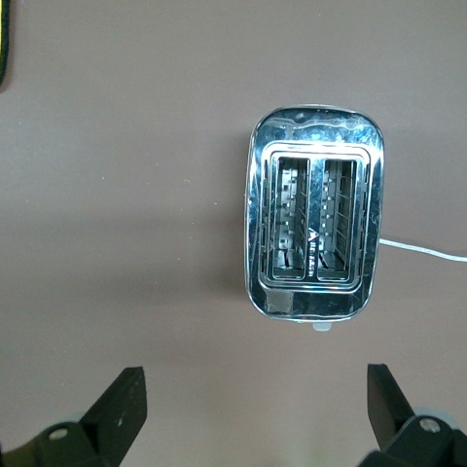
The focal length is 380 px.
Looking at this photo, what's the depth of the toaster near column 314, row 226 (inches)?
16.8 inches

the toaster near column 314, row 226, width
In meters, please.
0.154 meters

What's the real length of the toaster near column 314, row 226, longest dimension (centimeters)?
24.5 centimeters

